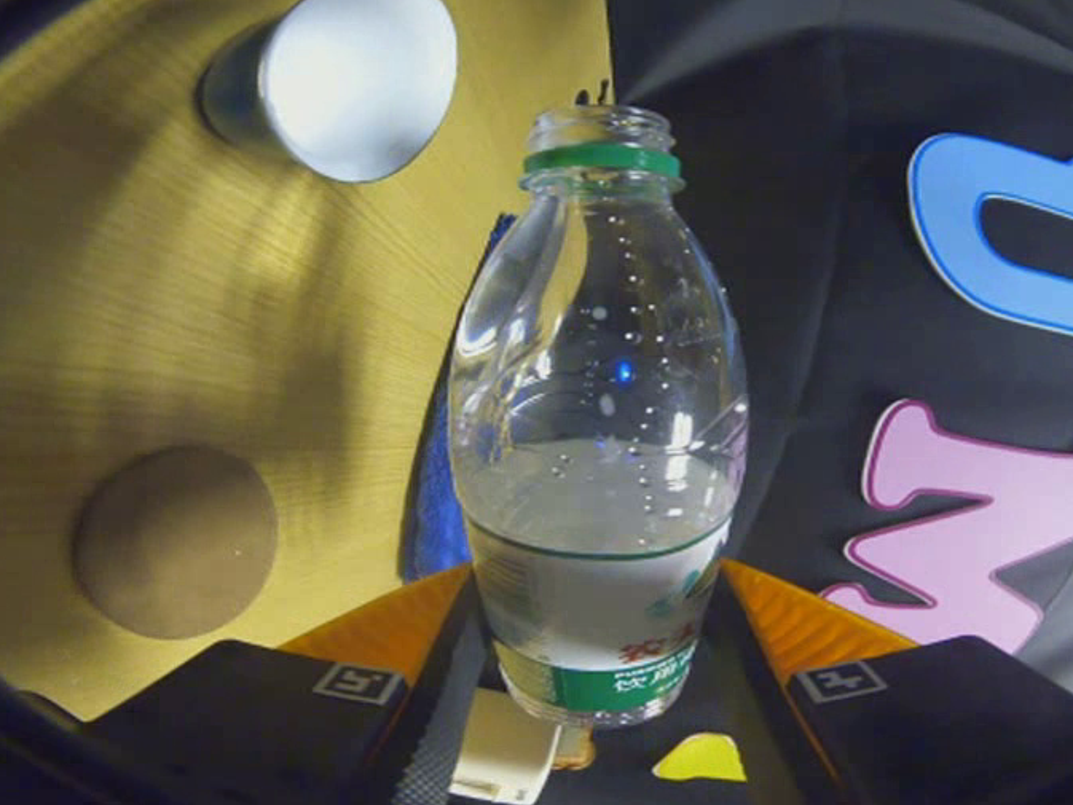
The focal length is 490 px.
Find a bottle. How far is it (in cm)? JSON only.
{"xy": [597, 349], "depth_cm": 8.8}
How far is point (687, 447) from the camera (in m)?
0.093
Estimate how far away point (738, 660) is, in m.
0.094
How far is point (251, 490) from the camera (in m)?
0.132
